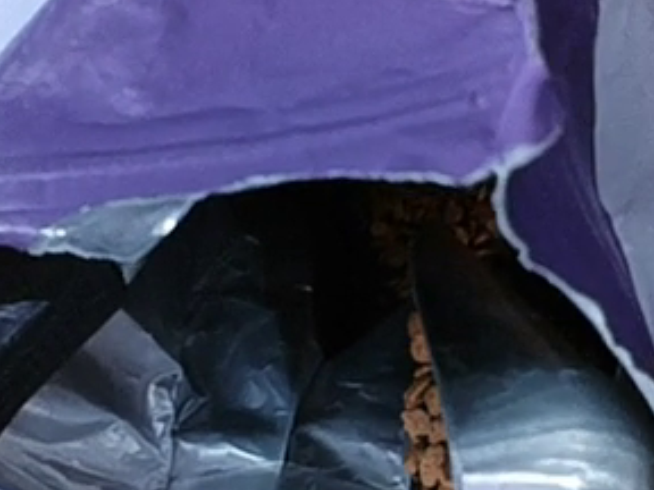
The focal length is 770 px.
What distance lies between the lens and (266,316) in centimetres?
19.5

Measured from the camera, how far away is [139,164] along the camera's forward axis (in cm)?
9.5

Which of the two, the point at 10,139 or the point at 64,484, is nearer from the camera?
the point at 10,139

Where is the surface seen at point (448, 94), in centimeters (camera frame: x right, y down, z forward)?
(1.3, -1.6, 8.2)

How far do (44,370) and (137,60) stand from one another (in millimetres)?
76

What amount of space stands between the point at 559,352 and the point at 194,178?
52 millimetres

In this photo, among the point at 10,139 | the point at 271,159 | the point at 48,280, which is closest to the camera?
the point at 271,159

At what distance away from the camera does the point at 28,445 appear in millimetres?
174

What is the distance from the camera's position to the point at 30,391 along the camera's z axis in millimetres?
148

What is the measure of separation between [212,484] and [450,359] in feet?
0.33

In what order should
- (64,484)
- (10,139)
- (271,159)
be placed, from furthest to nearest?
(64,484), (10,139), (271,159)

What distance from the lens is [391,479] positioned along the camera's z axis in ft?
0.55

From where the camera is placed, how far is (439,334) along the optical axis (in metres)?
0.10

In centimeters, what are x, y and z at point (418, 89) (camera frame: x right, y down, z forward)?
(1.0, -1.7, 8.4)

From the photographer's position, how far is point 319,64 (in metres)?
0.09

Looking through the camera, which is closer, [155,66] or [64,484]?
[155,66]

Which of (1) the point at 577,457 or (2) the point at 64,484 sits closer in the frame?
(1) the point at 577,457

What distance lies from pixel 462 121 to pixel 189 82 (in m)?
0.04

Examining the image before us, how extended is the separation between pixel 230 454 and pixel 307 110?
0.395 ft

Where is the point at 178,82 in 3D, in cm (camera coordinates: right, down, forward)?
(-1.9, -2.1, 9.7)

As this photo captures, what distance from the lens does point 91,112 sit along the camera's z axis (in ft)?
0.33

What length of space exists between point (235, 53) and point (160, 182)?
0.061ft

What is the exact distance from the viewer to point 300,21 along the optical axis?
93 millimetres
